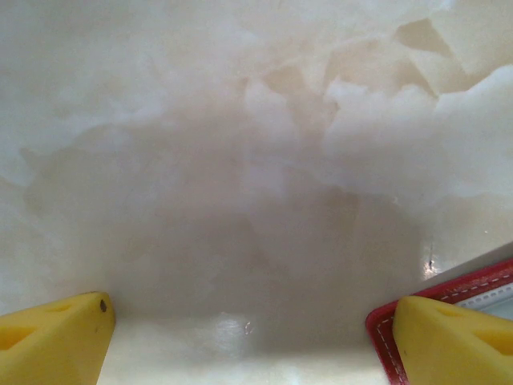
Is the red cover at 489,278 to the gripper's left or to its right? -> right
